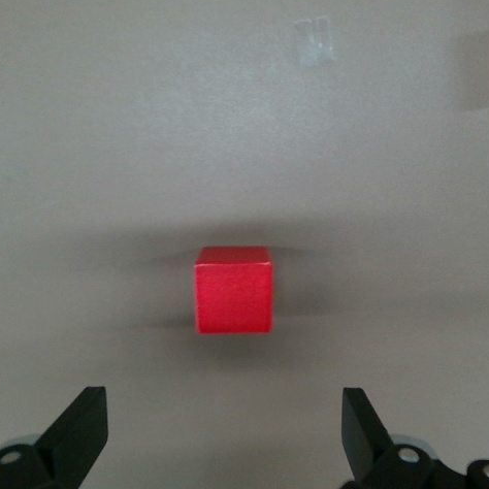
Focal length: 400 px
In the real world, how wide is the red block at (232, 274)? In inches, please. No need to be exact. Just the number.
2
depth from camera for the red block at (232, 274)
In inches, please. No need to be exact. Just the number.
10
